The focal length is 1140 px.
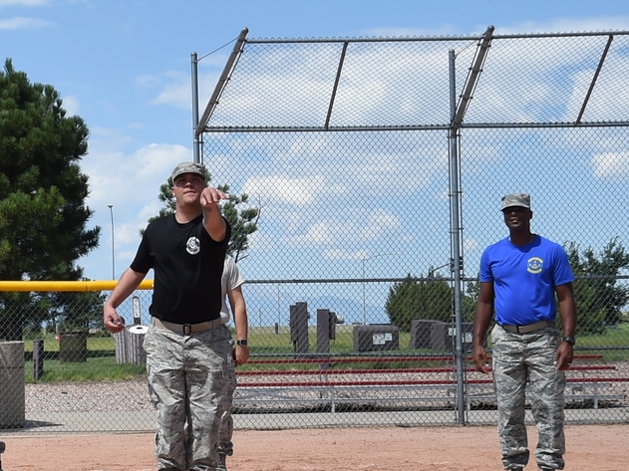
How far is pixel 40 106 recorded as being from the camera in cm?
3335

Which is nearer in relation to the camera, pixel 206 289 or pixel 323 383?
pixel 206 289

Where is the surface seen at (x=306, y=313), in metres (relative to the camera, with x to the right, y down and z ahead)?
(-0.08, 0.78, 11.52)

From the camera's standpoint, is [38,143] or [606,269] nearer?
[606,269]

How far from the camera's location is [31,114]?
32.7 m

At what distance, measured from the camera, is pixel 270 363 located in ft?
41.2

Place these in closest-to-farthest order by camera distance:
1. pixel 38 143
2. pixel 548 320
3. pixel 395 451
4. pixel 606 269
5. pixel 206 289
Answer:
pixel 206 289 → pixel 548 320 → pixel 395 451 → pixel 606 269 → pixel 38 143

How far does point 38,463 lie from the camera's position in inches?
374

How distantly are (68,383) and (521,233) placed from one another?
39.9 feet

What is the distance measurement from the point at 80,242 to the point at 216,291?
89.6 feet

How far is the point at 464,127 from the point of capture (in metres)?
11.9

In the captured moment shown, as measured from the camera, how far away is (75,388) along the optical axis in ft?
60.7

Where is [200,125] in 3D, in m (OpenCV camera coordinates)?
(-1.14, -1.10, 11.39)

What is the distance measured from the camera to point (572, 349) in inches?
293

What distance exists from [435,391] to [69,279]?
19.0m

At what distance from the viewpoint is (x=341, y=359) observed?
12.6 metres

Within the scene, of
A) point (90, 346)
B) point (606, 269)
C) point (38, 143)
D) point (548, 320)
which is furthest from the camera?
point (38, 143)

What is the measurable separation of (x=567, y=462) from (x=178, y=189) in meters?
4.55

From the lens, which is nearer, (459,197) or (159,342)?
(159,342)

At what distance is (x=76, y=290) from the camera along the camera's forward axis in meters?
12.0

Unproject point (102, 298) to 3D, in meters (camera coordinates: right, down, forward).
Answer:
(-2.66, 0.79, 14.25)

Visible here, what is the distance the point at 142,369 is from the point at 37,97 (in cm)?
1857

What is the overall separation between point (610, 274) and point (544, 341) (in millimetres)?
4945
